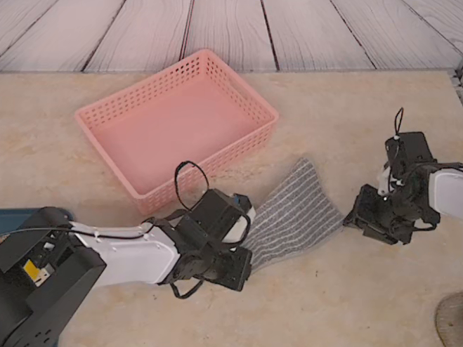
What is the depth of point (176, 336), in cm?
85.5
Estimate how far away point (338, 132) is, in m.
1.135
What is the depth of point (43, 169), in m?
1.074
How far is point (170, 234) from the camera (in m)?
0.703
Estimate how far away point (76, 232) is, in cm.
54.3
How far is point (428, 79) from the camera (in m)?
1.239
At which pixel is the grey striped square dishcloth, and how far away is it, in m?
(296, 210), 0.930 m
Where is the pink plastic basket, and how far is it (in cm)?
(197, 111), 113.8 cm
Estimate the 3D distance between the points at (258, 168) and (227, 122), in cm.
12.9
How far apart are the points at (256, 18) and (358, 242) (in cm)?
50.9
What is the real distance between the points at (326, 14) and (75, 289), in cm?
85.8
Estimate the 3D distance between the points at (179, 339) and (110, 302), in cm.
13.1
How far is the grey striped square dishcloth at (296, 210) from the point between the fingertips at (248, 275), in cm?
14.1
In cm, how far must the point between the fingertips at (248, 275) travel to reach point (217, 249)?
14.4
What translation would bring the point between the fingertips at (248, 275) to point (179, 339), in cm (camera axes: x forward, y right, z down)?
-6.5, -11.8, 8.2
